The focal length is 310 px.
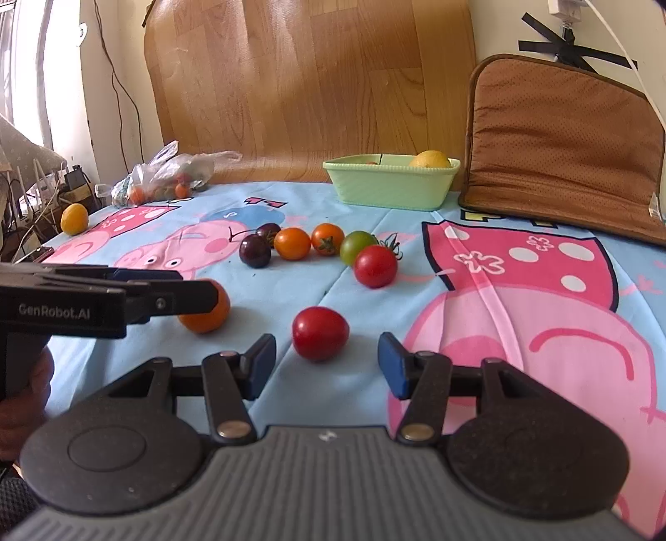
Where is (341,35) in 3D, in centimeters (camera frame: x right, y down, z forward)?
(2.5, -38.4, 40.6)

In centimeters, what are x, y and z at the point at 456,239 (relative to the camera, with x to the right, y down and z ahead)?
(12.0, -2.7, 27.0)

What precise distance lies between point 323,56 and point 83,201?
0.70 m

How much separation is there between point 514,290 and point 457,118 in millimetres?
355

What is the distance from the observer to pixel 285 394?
0.474 ft

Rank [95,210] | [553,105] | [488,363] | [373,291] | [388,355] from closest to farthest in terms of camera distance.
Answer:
[488,363] < [388,355] < [373,291] < [553,105] < [95,210]

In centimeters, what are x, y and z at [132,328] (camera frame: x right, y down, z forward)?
(-14.8, 4.7, 20.1)

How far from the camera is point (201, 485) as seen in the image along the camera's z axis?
39 millimetres

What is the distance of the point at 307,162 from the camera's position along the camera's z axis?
1.887 feet

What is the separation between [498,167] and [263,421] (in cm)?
46.8

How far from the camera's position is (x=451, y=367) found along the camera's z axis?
0.09 meters

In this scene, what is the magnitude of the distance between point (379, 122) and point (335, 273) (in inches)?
14.23

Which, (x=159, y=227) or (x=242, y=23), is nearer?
(x=159, y=227)

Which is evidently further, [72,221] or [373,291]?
[72,221]

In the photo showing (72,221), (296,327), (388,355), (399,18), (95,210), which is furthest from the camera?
(95,210)

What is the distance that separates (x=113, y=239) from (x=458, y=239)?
46.3 cm

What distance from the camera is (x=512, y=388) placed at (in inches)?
2.71

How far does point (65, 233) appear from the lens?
0.47 metres

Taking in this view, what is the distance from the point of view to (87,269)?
0.539 feet

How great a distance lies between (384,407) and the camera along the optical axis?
13.3 centimetres

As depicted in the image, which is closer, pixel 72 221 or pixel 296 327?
pixel 296 327

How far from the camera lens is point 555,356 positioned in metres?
0.13

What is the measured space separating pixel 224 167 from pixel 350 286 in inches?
19.99
